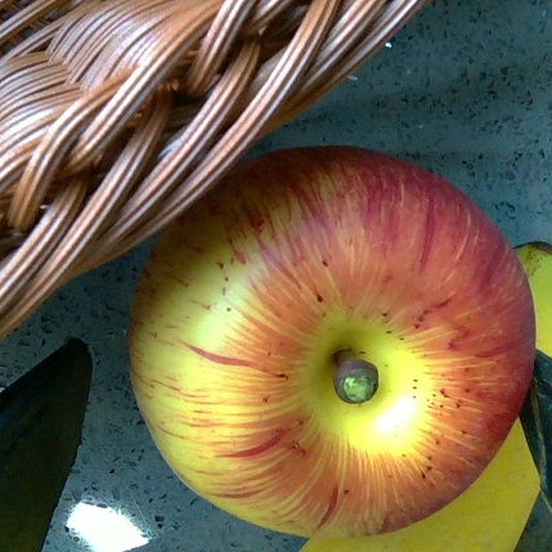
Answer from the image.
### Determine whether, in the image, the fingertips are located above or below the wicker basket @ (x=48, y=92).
below

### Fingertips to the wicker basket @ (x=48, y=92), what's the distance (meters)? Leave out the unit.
0.065

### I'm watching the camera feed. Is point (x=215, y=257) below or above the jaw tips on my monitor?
above

